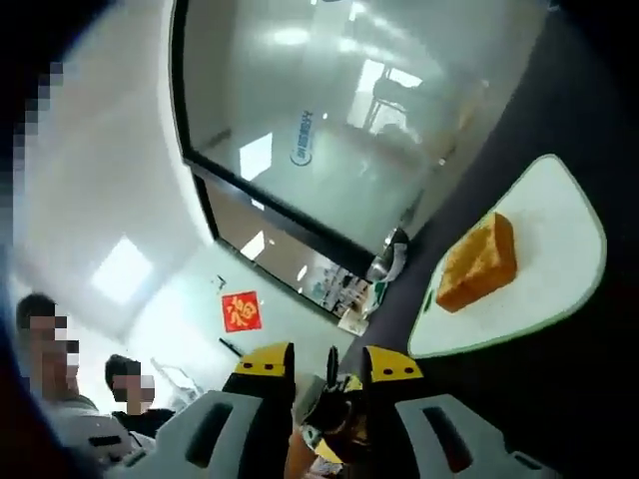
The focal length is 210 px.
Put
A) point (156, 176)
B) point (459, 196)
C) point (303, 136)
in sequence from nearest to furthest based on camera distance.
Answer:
point (459, 196) < point (303, 136) < point (156, 176)

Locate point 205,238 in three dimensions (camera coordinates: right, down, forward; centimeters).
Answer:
(-128.3, -7.4, 187.1)

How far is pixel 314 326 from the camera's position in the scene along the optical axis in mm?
1695

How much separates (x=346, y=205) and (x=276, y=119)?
1.520 ft

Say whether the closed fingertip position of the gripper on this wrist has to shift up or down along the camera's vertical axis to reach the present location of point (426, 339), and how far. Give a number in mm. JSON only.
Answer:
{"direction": "down", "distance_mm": 74}

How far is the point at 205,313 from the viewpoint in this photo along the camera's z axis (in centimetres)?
156.3

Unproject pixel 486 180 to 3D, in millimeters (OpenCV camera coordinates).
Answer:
(296, -125, 309)

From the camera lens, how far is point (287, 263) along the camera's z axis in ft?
5.993

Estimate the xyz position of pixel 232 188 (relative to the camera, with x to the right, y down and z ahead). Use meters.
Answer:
(-0.582, -0.335, 1.108)

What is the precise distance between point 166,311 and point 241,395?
2.166 meters

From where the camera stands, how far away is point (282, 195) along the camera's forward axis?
3.318 ft

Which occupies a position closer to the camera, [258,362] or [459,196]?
[258,362]

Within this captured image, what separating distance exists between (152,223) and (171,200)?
25.4 cm

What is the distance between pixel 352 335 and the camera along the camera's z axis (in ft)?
5.594

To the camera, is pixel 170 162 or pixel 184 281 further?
pixel 184 281

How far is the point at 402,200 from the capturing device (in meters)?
0.712

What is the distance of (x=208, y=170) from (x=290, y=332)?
1383mm

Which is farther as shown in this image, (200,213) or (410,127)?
(200,213)

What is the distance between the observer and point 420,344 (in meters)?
0.252

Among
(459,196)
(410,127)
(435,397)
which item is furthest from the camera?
(410,127)

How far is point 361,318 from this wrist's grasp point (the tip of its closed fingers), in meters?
0.565

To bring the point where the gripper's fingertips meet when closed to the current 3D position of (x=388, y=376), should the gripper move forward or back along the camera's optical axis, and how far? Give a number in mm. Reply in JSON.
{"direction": "back", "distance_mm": 55}

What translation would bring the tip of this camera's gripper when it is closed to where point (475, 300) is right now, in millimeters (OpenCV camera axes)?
(149, 6, 62)

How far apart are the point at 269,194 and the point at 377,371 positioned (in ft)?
3.567

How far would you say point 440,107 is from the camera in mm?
430

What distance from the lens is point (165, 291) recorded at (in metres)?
1.561

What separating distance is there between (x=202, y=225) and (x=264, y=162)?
4.132ft
